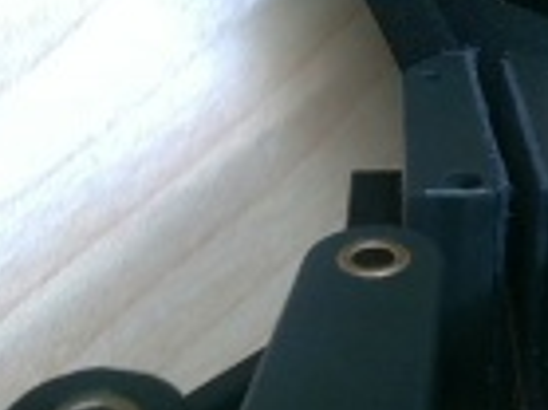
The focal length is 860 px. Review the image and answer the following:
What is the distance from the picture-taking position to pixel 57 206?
4.89 inches

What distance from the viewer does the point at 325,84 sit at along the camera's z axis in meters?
0.137

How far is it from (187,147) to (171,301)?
2.3 cm

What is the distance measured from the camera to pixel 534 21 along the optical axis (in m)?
0.128

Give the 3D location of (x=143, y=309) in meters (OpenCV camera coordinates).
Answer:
(-0.017, 0.014, 0.121)

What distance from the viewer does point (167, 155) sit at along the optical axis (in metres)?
0.129

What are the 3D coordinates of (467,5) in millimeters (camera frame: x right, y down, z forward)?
(29, -30, 123)

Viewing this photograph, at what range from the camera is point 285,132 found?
13.3cm

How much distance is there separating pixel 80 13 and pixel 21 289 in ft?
0.139

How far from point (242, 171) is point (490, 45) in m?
0.041

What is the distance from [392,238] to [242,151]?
5.4 centimetres

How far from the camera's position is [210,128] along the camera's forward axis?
0.430 feet

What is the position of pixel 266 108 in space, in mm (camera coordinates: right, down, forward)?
(-1, -15, 134)

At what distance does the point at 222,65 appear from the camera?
0.135m

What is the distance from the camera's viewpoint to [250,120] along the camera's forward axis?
0.435 ft

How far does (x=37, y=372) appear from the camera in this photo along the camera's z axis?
117 millimetres

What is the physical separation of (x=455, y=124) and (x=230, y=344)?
0.153ft
